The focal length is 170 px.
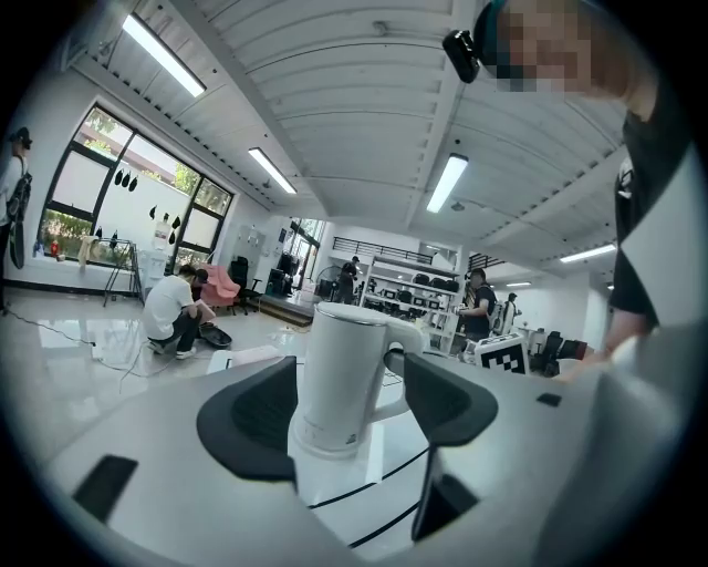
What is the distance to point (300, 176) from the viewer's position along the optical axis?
251.8 cm

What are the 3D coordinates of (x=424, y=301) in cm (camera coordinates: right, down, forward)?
(149.0, 46.6, 325.4)

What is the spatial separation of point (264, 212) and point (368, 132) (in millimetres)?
3677

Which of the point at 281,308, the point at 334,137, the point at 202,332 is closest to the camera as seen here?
the point at 202,332

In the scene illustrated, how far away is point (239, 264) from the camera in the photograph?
3181mm

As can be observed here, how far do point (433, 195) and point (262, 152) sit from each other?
2.362 m

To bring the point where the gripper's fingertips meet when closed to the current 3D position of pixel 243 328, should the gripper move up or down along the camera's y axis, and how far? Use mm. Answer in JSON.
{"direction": "down", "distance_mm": 738}

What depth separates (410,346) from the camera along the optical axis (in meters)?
0.229

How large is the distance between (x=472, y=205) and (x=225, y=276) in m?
4.668

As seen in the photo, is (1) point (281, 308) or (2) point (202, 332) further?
(1) point (281, 308)

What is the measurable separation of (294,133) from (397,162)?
1.446 meters

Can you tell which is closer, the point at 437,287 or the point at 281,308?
the point at 437,287

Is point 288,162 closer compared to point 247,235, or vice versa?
point 288,162

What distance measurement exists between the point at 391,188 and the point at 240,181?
329.8 centimetres

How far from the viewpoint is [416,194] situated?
2.317 m

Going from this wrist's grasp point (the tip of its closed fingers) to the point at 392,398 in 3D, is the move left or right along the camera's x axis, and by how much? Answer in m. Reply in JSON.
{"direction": "right", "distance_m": 0.120}

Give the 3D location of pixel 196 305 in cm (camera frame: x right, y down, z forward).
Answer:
(-149.0, 25.0, 125.2)

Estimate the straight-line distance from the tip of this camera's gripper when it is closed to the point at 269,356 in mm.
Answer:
392

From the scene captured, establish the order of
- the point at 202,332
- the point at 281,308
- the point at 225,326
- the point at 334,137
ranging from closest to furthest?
1. the point at 202,332
2. the point at 334,137
3. the point at 225,326
4. the point at 281,308

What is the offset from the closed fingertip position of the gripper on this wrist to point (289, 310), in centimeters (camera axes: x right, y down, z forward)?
(-144.3, 67.2, 356.4)

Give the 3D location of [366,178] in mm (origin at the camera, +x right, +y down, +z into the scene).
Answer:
(247, -1653, 2505)

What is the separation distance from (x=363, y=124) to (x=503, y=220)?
2864 millimetres

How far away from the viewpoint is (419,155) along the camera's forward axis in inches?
68.07

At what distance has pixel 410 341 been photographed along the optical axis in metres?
0.229

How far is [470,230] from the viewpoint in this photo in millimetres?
3151

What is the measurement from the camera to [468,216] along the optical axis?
8.769ft

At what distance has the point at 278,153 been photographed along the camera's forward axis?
2.196 metres
